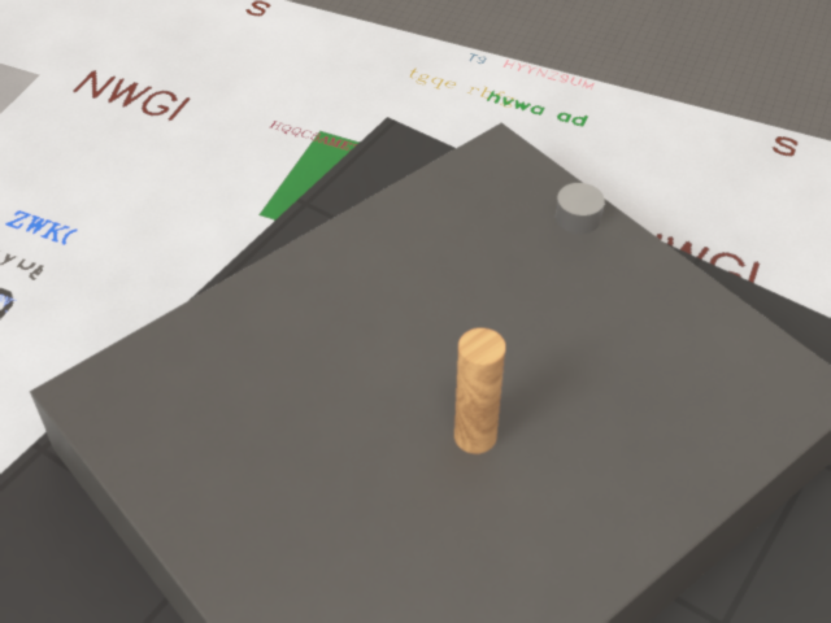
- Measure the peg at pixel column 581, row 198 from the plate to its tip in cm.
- 0.7 centimeters
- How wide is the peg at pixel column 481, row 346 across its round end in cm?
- 1.0 centimeters
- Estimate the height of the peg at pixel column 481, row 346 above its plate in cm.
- 3.5 centimeters
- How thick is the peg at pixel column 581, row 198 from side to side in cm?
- 1.3 centimeters
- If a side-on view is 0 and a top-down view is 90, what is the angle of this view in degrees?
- 50 deg
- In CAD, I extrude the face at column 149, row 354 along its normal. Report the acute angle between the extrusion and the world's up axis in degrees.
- 0 deg
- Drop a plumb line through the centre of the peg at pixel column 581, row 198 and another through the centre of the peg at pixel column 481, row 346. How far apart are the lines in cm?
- 8.2 centimeters
